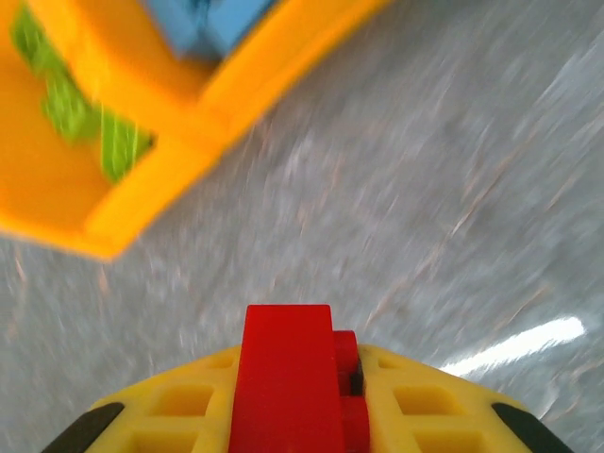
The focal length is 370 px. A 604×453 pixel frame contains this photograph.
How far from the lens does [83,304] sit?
12.53 inches

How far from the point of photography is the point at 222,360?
8.0cm

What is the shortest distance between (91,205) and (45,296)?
158 mm

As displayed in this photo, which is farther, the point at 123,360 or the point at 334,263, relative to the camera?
the point at 123,360

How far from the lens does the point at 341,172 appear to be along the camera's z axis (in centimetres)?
20.0

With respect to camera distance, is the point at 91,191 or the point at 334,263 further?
the point at 91,191

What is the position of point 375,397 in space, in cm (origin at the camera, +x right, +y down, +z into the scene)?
(1.2, 3.1, 6.5)

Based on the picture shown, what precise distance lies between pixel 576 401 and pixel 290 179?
0.599 ft

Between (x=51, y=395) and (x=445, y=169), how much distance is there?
0.43 metres

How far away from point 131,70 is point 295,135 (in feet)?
0.28

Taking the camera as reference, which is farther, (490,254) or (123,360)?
(123,360)

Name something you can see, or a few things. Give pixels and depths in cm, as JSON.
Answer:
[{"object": "red brick", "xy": [283, 377], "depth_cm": 6.7}]

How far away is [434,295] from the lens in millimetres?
194

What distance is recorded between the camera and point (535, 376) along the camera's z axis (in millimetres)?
182

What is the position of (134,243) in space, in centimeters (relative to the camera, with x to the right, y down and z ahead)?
(-12.9, 1.5, 27.6)

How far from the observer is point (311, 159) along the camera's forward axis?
206mm

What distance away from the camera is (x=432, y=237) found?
18.8 centimetres

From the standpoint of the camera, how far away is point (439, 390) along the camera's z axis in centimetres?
6.9
